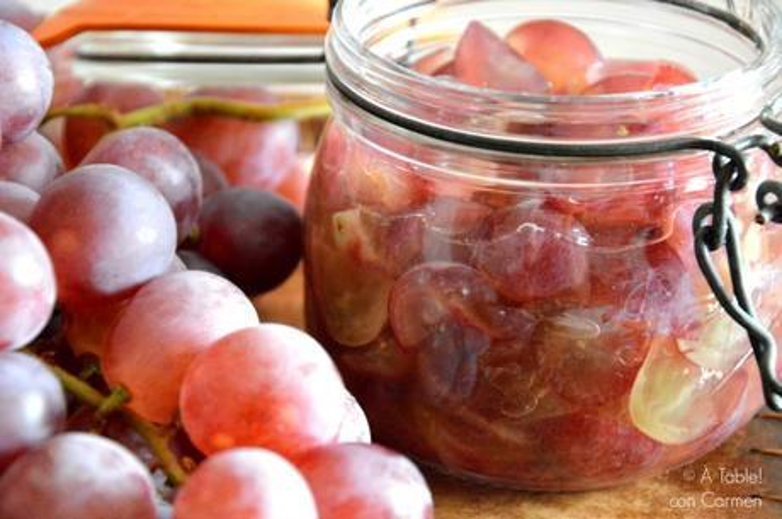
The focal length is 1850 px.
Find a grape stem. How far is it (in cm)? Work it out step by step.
Position in the image: (198, 108)
Opposite edges: (48, 114), (330, 111)
Size in the image = sqrt((330 - 48)**2 + (114 - 111)**2) = 282 px
True size ~ 5.0 cm
Distance = focal length * true size / size in the image = 1850 * 5.0 / 282 = 32.8 cm
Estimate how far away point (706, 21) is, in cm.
30.3
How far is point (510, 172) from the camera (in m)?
0.258
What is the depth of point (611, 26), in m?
0.321
